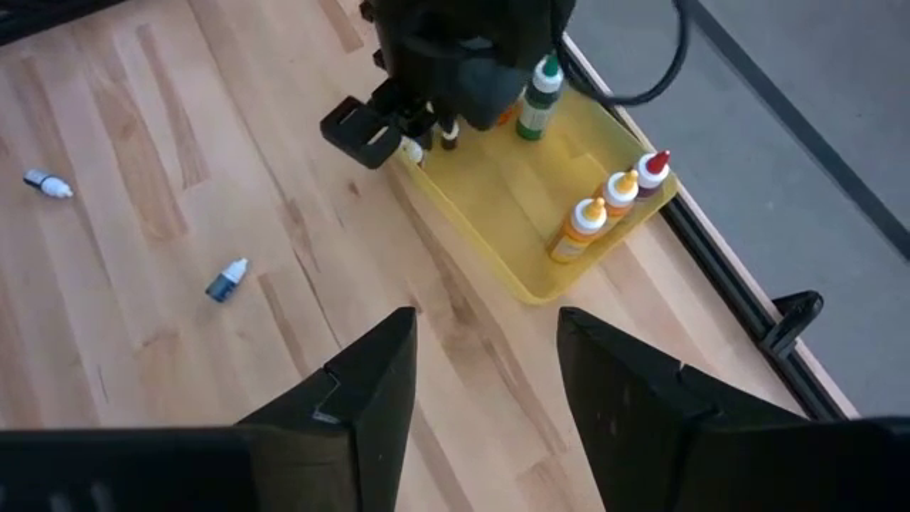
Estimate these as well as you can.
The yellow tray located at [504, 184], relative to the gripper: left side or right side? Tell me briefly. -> Right, I think.
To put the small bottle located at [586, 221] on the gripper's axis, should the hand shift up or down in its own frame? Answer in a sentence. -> You'd move down.
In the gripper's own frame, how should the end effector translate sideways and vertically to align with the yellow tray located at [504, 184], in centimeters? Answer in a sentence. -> It's 4.6 centimetres right and 5.2 centimetres down in the gripper's frame.
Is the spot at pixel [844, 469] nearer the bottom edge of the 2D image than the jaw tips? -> Yes.
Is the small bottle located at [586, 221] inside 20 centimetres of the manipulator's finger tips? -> no
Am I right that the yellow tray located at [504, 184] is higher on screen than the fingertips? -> Yes.
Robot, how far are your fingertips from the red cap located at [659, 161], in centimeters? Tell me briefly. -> 34.6 centimetres.
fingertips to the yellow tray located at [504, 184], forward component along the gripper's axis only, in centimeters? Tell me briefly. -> 40.1 centimetres forward.
